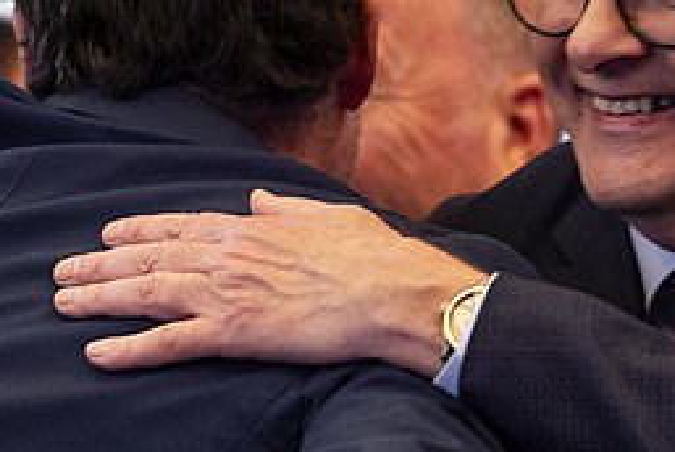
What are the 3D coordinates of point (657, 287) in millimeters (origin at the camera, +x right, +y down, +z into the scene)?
(307, 59, 5319)

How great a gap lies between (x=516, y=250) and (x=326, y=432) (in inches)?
47.3

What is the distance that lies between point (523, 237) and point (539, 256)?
5 cm

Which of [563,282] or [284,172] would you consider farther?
[563,282]

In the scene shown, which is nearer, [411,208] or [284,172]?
[284,172]

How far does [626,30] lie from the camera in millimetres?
5015

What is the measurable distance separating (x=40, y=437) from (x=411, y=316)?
1.05ft

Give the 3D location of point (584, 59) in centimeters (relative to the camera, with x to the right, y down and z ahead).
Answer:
(22, -15, 502)

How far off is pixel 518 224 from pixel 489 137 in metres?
1.24

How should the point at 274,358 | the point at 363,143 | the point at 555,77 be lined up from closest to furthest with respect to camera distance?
1. the point at 274,358
2. the point at 555,77
3. the point at 363,143

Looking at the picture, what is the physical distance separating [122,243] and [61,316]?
0.31 feet

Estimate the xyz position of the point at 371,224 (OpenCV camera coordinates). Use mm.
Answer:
(28, -1, 4522)

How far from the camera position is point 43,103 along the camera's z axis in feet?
15.1

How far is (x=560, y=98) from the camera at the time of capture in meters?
5.24

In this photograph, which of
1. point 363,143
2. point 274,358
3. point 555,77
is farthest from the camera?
point 363,143

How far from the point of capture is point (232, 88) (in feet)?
15.1

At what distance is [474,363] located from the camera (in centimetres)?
433

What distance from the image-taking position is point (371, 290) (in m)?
4.32

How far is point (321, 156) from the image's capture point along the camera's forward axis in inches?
190

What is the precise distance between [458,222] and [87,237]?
127 centimetres

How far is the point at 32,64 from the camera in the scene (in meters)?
4.74

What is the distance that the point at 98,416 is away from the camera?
4.19 metres

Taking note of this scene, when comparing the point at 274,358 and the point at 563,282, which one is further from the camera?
the point at 563,282
